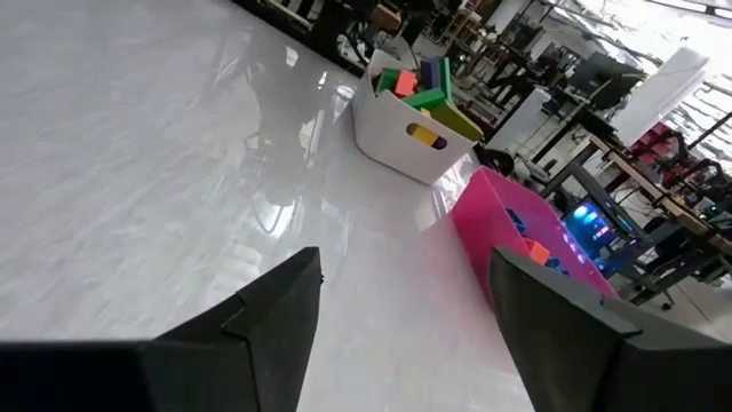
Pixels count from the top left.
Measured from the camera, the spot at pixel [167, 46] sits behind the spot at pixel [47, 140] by 16.8 cm.
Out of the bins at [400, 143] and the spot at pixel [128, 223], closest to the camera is the spot at pixel [128, 223].
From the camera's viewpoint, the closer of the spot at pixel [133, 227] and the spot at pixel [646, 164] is the spot at pixel [133, 227].
